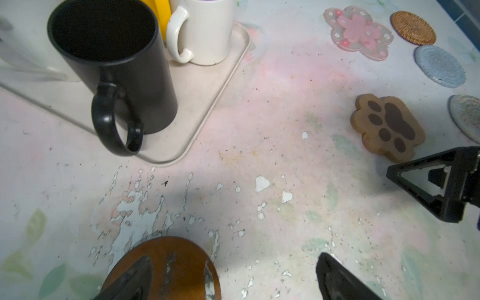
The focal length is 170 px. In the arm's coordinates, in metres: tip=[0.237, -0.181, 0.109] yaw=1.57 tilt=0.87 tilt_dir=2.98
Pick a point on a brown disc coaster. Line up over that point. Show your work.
Brown disc coaster: pixel (176, 267)
Spot straight below the gripper: (218, 244)
Offset right in the image ≈ -0.041 m
Offset up in the image ≈ -0.018 m
Image right, in the arm's axes = (cos(yaw), sin(yaw)) = (cos(1.57), sin(1.57)) = (0.001, 1.000)
Image up, in the arm's axes = (-sin(yaw), cos(yaw)) = (-1.000, 0.001)
Move = offset right × image right + offset up × image up = -0.041 × (0.001, 1.000) + (-0.018) × (-1.000, 0.001) = (0.018, -0.041) m
New position = tip + move = (0.237, -0.181) + (0.018, -0.041) = (0.255, -0.222) m
Length of the move = √(0.018² + (-0.041)²) = 0.045 m
Lined up before moving (within 0.02 m)? 0.045 ≥ 0.02, so no
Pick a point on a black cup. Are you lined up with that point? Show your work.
Black cup: pixel (111, 64)
Spot straight below the gripper: (218, 244)
Offset right in the image ≈ -0.091 m
Offset up in the image ≈ 0.119 m
Image right, in the arm's axes = (cos(yaw), sin(yaw)) = (cos(1.57), sin(1.57)) = (0.001, 1.000)
Image up, in the arm's axes = (-sin(yaw), cos(yaw)) = (-1.000, 0.001)
Move = offset right × image right + offset up × image up = -0.091 × (0.001, 1.000) + 0.119 × (-1.000, 0.001) = (-0.119, -0.091) m
New position = tip + move = (0.237, -0.181) + (-0.119, -0.091) = (0.118, -0.272) m
Length of the move = √((-0.119)² + (-0.091)²) = 0.150 m
Lined up (within 0.02 m)? 0.150 ≥ 0.02, so no
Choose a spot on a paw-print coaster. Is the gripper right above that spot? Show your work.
Paw-print coaster: pixel (387, 127)
Spot straight below the gripper: (218, 244)
Offset right in the image ≈ 0.271 m
Offset up in the image ≈ 0.159 m
Image right, in the arm's axes = (cos(yaw), sin(yaw)) = (cos(1.57), sin(1.57)) = (0.001, 1.000)
Image up, in the arm's axes = (-sin(yaw), cos(yaw)) = (-1.000, 0.001)
Move = offset right × image right + offset up × image up = 0.271 × (0.001, 1.000) + 0.159 × (-1.000, 0.001) = (-0.159, 0.271) m
New position = tip + move = (0.237, -0.181) + (-0.159, 0.271) = (0.078, 0.090) m
Length of the move = √((-0.159)² + 0.271²) = 0.314 m
Lined up (within 0.02 m)? 0.314 ≥ 0.02, so no
